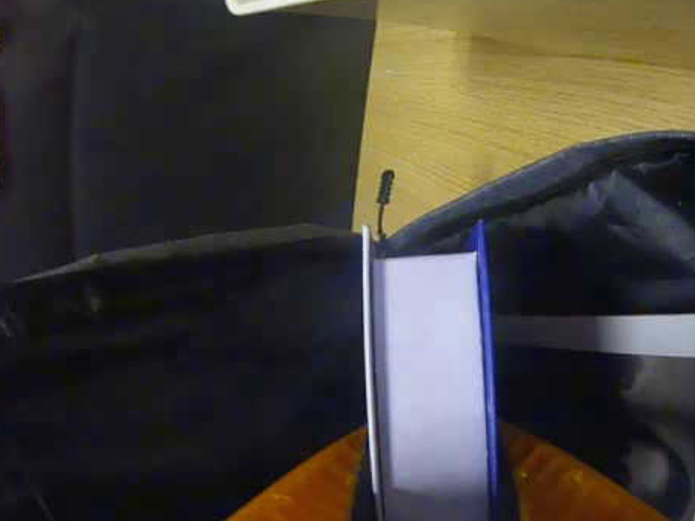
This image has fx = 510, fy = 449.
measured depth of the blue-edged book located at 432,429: 0.12 m
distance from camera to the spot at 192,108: 0.45 m
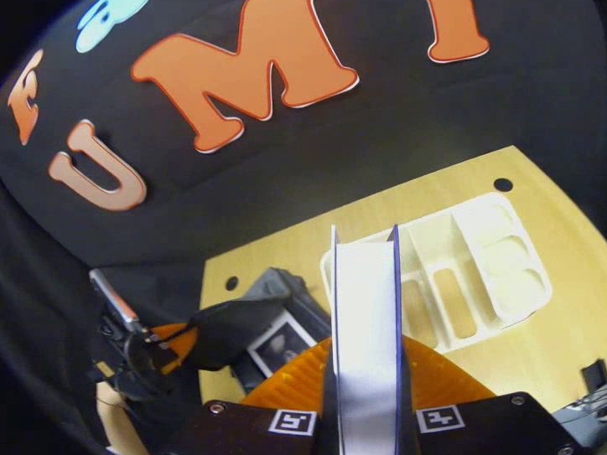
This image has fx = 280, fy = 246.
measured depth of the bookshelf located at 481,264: 0.34 m
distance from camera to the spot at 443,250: 0.50 m
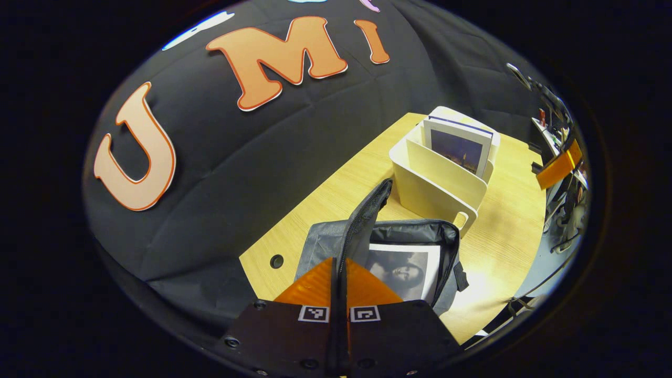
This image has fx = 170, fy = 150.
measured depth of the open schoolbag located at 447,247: 0.30 m
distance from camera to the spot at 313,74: 0.37 m
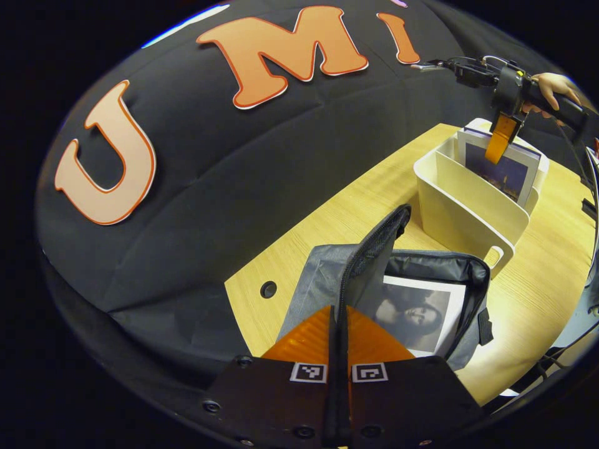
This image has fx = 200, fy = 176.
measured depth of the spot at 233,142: 0.38 m
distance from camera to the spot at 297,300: 0.43 m
